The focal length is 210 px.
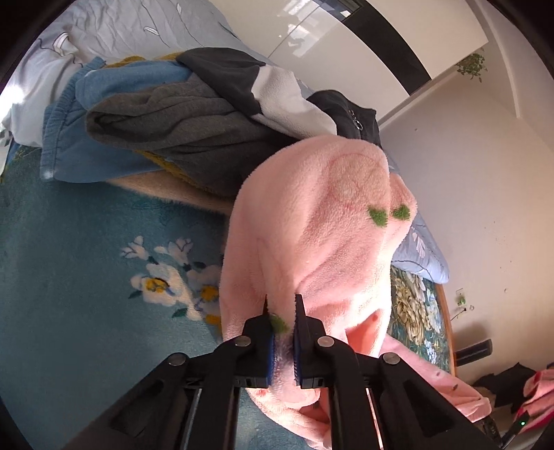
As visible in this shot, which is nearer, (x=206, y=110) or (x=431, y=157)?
(x=206, y=110)

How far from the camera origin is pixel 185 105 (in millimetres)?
151

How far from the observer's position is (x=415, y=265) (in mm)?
603

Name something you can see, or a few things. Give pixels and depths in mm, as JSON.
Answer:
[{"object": "pink fleece garment", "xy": [319, 222], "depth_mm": 107}]

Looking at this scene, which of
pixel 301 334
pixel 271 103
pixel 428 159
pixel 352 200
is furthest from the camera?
pixel 428 159

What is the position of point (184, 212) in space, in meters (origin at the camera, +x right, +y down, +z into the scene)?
(-0.131, -0.043, 0.267)

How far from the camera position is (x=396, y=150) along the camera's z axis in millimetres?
2505

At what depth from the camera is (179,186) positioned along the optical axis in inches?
9.09

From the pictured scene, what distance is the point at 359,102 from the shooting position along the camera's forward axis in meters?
1.345

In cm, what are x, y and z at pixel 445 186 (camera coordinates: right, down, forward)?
(188.0, -65.2, 182.4)

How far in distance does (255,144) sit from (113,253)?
20.1 centimetres

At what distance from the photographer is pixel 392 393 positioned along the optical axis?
0.049 meters

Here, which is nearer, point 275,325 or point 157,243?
point 275,325

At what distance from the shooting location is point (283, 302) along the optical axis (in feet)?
0.331

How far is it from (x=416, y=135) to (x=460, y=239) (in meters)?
1.616

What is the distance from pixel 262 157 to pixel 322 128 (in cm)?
7.4

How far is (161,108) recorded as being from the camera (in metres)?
0.133

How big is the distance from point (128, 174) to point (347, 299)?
25.5 centimetres
